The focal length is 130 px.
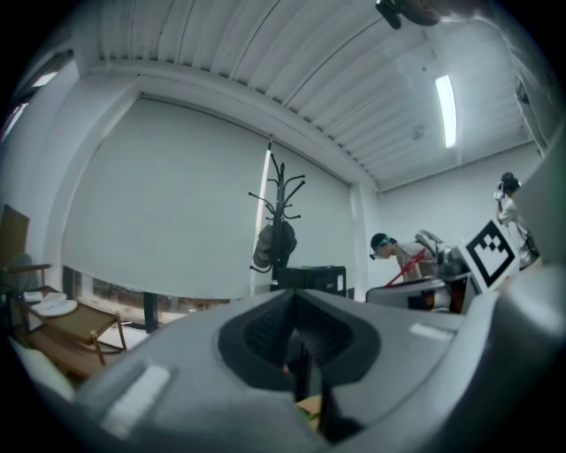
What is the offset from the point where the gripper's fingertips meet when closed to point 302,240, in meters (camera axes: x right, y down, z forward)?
(0.148, 0.123, 1.298)

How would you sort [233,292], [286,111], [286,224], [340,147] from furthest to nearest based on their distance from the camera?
[340,147]
[286,111]
[233,292]
[286,224]

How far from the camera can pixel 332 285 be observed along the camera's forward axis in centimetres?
77.0

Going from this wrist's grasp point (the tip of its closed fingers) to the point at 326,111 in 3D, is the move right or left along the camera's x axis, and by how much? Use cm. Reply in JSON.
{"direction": "right", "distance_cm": 47.4}

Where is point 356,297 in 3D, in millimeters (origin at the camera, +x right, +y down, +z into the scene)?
(1087, 1163, 1796)

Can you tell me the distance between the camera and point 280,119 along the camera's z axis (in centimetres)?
128.2

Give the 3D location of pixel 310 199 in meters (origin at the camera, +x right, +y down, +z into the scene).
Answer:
(0.288, -0.300, 1.612)

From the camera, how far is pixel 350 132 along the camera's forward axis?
155.8cm

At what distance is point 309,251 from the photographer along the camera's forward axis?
144.4cm

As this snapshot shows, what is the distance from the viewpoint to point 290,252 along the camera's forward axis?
28.66 inches

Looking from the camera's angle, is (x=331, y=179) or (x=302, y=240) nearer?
(x=302, y=240)

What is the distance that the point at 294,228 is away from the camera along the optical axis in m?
1.387

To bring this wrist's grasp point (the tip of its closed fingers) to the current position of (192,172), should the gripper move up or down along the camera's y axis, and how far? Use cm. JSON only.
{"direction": "up", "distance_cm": 46.8}

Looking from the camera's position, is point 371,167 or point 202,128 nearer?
point 202,128

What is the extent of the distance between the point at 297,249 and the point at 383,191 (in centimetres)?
257.0

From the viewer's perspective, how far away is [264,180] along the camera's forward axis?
1.301 metres

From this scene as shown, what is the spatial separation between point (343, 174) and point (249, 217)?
1783 millimetres

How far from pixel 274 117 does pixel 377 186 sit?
2.455m

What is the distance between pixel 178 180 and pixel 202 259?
651mm

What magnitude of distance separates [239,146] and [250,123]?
37.8 centimetres

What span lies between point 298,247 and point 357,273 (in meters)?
1.249

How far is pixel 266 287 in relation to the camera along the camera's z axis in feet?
3.639

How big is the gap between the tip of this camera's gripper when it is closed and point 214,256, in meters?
1.008

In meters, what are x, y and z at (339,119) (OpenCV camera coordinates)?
(0.667, -1.356, 1.397)

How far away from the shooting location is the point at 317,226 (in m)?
1.576

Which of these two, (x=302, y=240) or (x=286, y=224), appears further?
(x=302, y=240)

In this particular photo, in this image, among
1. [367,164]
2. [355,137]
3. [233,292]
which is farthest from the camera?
[367,164]
